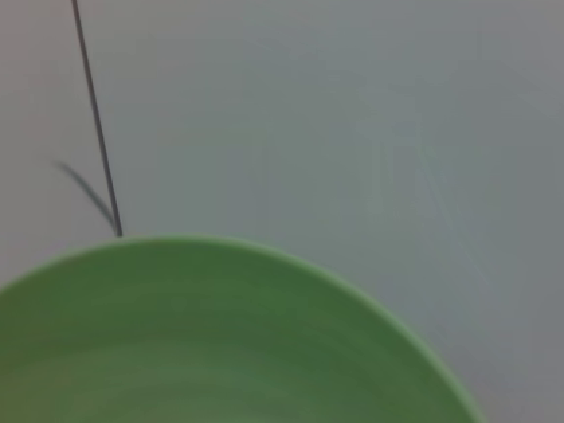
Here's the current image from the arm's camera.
camera depth of the point at (396, 10) ... 50.3 cm
range to the point at (271, 23) ... 52.4 cm
depth separation the point at (404, 313) to the point at (173, 23) ... 7.6 cm
